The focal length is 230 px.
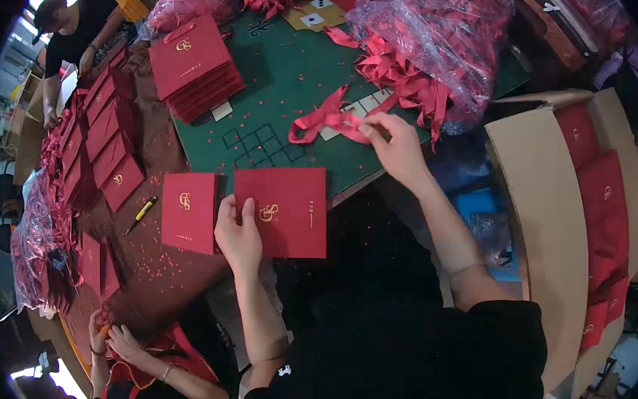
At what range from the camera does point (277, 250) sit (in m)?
0.363

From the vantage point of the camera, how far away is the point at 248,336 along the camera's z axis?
0.329 m

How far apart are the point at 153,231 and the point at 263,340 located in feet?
1.019

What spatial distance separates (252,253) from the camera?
0.311 metres

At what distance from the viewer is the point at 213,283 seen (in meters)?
0.396

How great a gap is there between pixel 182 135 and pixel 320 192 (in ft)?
1.003

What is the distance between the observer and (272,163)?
14.98 inches

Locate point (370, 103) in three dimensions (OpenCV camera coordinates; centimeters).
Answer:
(9.2, -17.2, 38.7)

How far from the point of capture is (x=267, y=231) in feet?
1.182

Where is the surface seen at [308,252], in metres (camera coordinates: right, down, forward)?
(-0.016, 0.083, 0.356)

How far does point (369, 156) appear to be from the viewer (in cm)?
37.8

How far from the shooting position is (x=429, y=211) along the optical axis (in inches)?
12.87

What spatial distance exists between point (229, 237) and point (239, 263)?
3.9 cm

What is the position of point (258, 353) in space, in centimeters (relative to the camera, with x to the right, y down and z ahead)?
(-10.2, 25.6, 31.7)

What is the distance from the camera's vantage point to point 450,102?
0.348 metres
